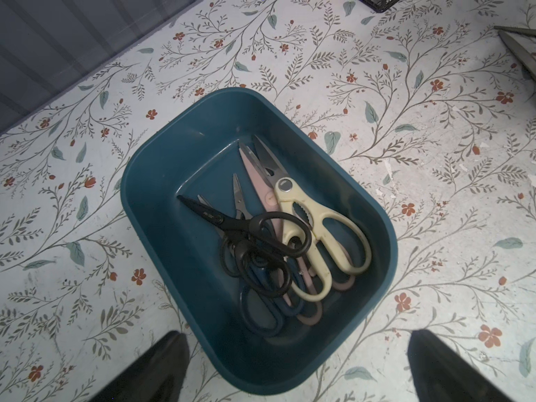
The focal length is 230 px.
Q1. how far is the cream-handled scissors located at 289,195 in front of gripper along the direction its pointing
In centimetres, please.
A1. Something like 16.4 centimetres.

